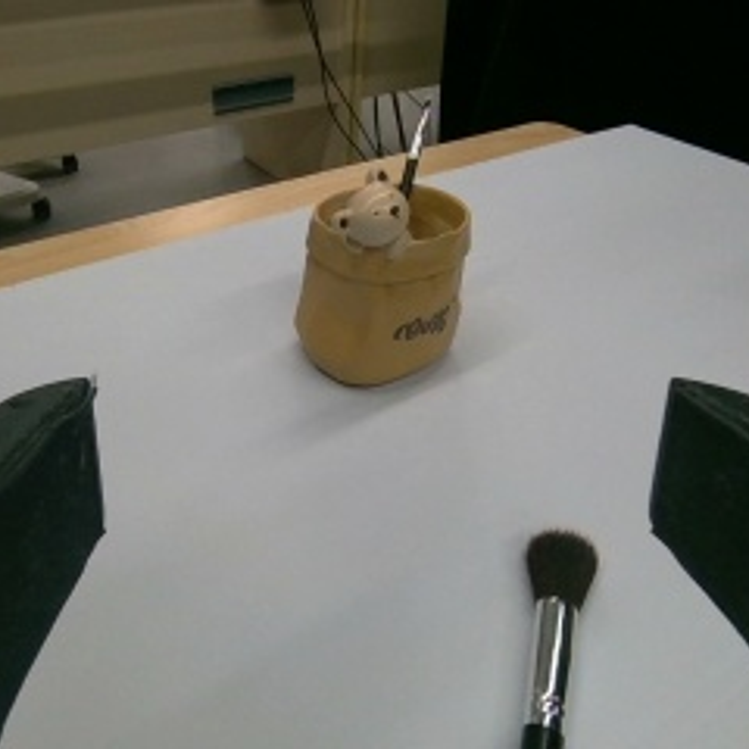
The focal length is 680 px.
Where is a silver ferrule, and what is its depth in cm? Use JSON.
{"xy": [557, 616], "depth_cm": 22.7}
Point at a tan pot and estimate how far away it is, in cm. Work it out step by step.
Position in the image: (382, 304)
Edges: (305, 273), (457, 294)
Size in pixels = √((457 − 305)² + (294 − 273)²) = 153 px
Real size ≈ 7.4 cm
Distance = focal length × real size ÷ size in pixels = 680 × 7.4 ÷ 153 = 32.9 cm
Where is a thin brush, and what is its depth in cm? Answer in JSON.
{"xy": [560, 553], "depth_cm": 24.4}
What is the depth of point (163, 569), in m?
0.254
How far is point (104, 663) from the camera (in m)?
0.225
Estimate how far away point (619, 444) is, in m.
0.309
